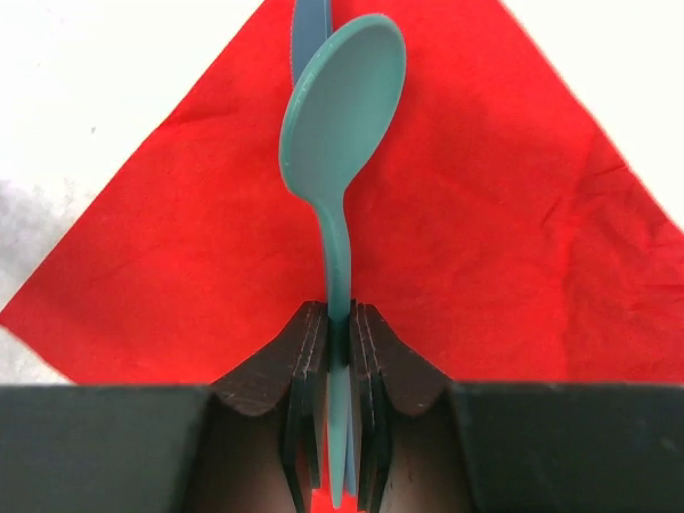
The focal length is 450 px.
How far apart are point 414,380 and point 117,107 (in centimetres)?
12.6

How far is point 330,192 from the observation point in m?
0.12

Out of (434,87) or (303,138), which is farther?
(434,87)

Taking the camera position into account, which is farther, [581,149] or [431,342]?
[431,342]

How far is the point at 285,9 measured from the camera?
0.13 meters

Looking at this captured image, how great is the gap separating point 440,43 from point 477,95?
0.76 inches

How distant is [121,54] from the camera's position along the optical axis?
13.7cm

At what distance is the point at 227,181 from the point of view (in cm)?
14.8

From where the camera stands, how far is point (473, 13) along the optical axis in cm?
13.1

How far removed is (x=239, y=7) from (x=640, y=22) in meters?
0.12

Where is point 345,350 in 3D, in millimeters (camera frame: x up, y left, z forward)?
(-28, -1, 136)

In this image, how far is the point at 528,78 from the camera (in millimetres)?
137

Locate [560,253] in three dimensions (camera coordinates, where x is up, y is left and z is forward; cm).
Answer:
(0.1, -7.5, 15.5)

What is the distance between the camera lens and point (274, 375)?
8.4 cm

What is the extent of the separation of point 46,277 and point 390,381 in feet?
0.46

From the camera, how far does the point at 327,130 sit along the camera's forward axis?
4.34 inches

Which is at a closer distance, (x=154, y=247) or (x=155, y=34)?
(x=155, y=34)
